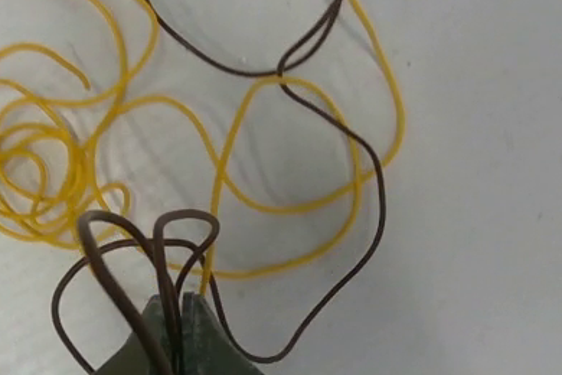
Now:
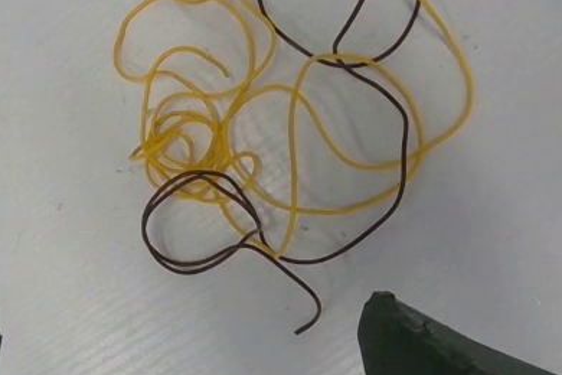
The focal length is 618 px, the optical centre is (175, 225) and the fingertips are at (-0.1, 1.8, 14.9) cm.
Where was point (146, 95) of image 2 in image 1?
out of view
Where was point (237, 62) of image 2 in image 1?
[103, 63]
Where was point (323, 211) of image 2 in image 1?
[225, 274]
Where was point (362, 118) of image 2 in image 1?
[270, 146]
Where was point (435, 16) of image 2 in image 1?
[365, 20]
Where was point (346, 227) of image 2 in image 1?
[251, 295]
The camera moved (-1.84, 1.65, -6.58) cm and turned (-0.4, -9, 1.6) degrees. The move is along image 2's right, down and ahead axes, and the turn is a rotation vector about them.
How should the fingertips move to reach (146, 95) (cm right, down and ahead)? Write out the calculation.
Match in image 1: out of view, so can't triangulate
Depth ≈ 28.0 cm
Right of the camera = (x - centre x) * depth / focal length = (146 - 175) * 28.0 / 618 = -1.3 cm
Down from the camera = (y - centre y) * depth / focal length = (95 - 225) * 28.0 / 618 = -5.9 cm
Offset = (right, down, depth) - fingertips = (-1.3, -5.9, 28.0) - (-0.1, 1.8, 14.9) = (-1.2, -7.7, 13.1) cm
Is that point where the fingertips would close? no
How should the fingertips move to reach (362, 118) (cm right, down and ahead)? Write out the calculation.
Match in image 1: (270, 146)
Lens distortion: small
Corrected for the turn = (270, 146) rotated by (0.4, 9, -1.6) degrees = (370, 134)
Shift in y = 134 - 118 = 16 px
Pixels from centre = 134 - 225 = -91 px
Depth = (focal length * move down - pixels from centre * move ahead) / shift = (618 * 1.65 - (-91) * (-6.58)) / 16 = (1019.7 - 598.78) / 16 = 420.92 / 16 = 26.3 cm
Right of the camera = (x - centre x) * depth / focal length = (362 - 175) * 26.3 / 618 = 8.0 cm
Down from the camera = (y - centre y) * depth / focal length = (118 - 225) * 26.3 / 618 = -4.6 cm
Offset = (right, down, depth) - fingertips = (8.0, -4.6, 26.3) - (-0.1, 1.8, 14.9) = (8.1, -6.4, 11.4) cm
Is that point where the fingertips would close? no
